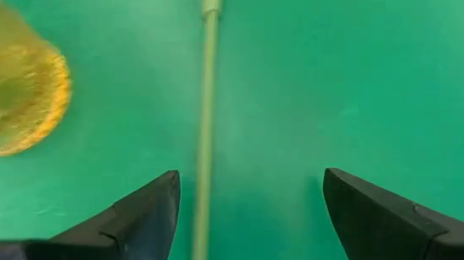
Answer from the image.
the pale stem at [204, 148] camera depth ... 12.3cm.
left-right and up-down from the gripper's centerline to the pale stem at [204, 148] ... 1.9cm left / 0.9cm up.
